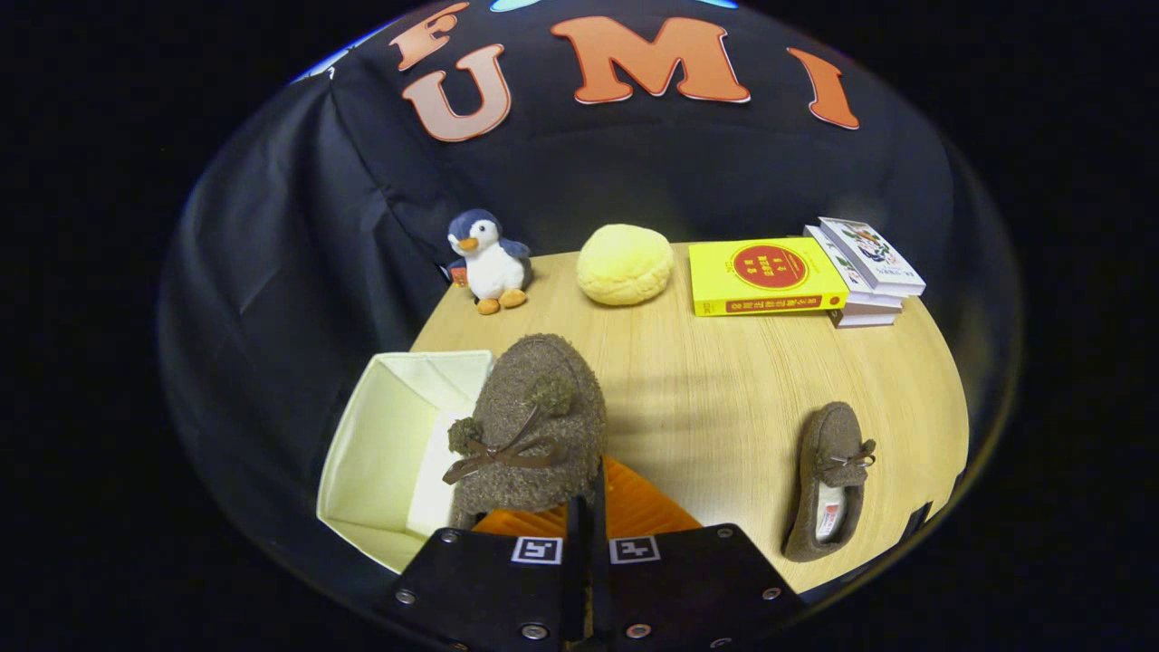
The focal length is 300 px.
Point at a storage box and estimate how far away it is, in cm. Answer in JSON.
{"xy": [384, 492], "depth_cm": 27.5}
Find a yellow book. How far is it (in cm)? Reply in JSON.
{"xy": [774, 274], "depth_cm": 41.5}
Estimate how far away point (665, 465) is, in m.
0.323
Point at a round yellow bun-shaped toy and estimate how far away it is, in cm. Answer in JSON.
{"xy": [626, 254], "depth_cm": 44.8}
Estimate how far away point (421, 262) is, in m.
0.916
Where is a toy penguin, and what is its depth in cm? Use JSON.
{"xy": [496, 256], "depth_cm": 54.1}
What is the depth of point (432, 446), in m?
0.385
